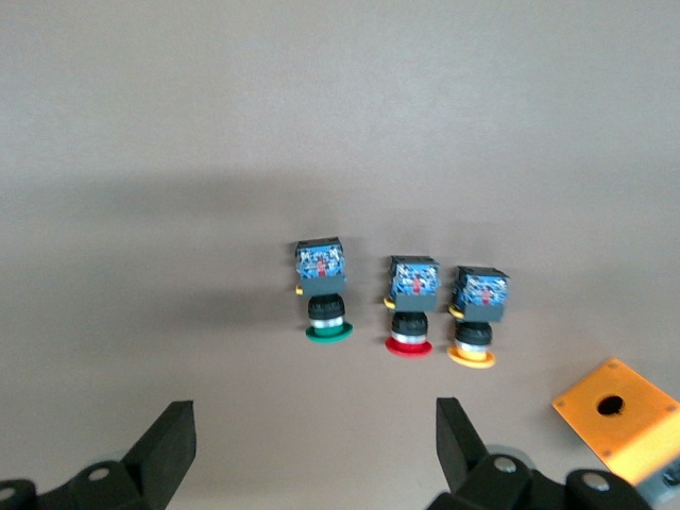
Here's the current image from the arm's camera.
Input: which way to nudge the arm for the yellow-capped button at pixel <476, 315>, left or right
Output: I'd say right.
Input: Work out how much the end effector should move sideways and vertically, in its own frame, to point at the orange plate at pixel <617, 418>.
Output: Shift 9.2 in right and 3.5 in down.
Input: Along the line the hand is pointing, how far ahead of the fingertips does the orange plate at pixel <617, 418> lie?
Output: Approx. 5.9 in.
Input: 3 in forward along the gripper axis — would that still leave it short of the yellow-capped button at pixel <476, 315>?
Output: Yes.
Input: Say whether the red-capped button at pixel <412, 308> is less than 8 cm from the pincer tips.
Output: No.
